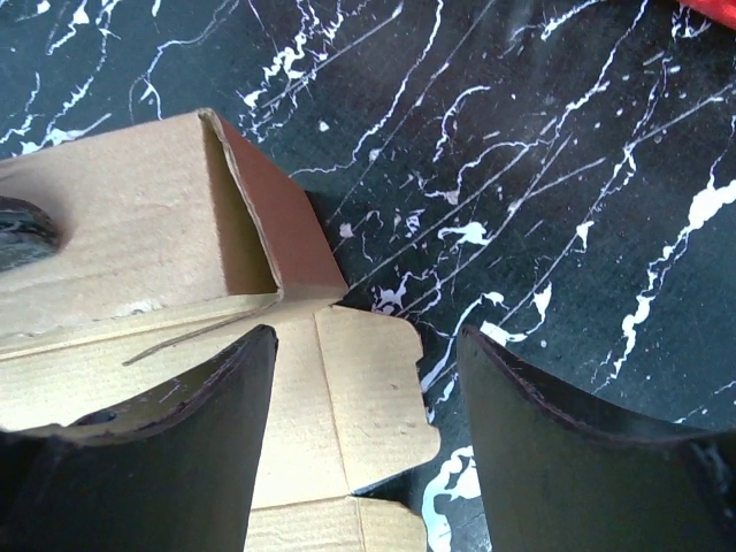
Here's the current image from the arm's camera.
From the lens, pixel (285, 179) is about 175 mm away.
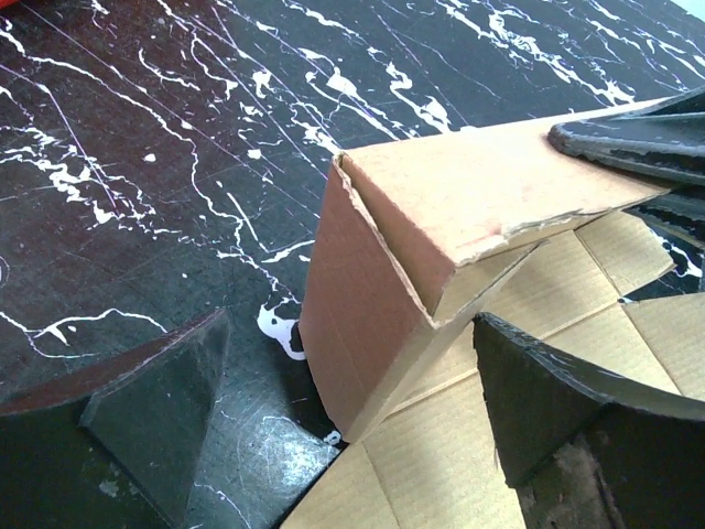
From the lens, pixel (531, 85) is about 317 mm away.
